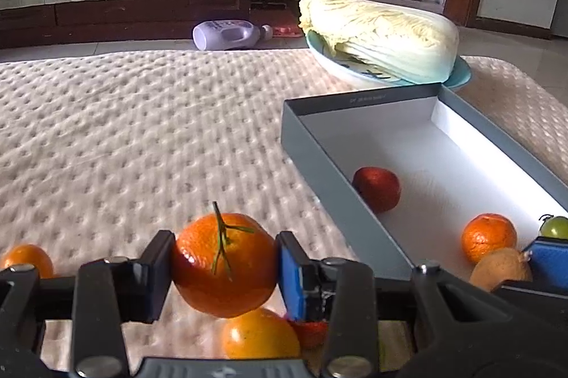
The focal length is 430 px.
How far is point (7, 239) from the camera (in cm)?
25.5
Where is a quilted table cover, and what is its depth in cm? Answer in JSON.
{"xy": [82, 156], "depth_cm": 33.5}
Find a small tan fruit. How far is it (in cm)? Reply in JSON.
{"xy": [503, 263], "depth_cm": 11.3}
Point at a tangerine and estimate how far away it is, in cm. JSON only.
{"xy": [225, 258], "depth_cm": 13.1}
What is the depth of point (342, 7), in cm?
47.3
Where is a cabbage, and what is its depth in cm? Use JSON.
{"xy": [408, 45], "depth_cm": 42.8}
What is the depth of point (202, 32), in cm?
166.7
